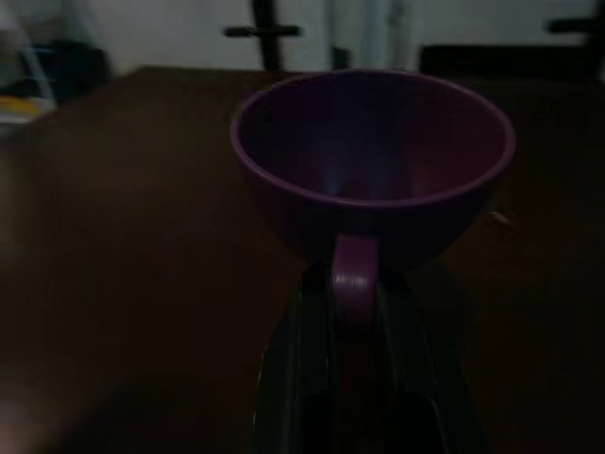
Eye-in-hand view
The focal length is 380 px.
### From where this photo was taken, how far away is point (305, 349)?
0.073 metres.

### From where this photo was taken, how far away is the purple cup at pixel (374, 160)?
0.171 metres.

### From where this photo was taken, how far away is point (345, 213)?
0.090 metres.

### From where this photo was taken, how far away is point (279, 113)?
0.149 metres.

